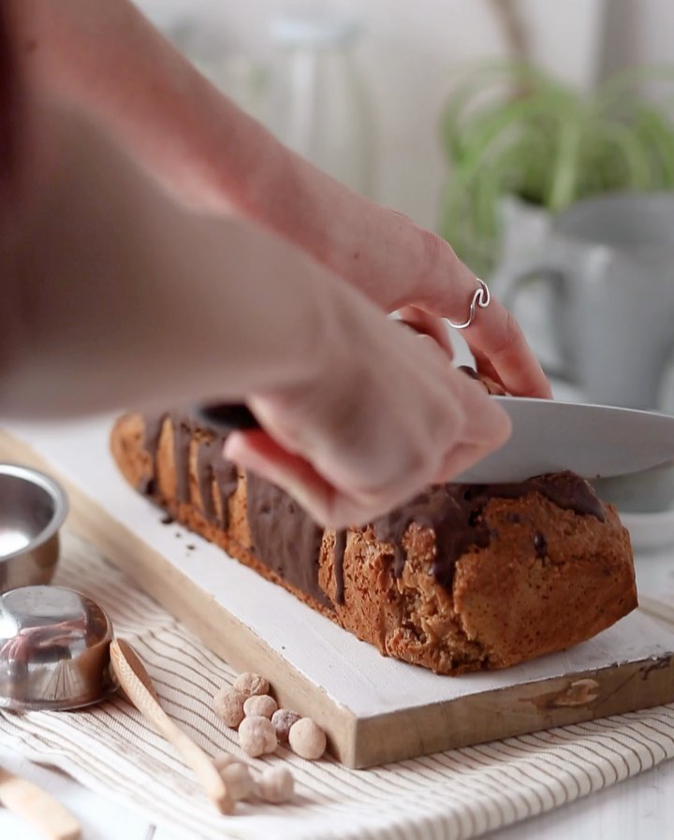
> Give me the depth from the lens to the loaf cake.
721 mm.
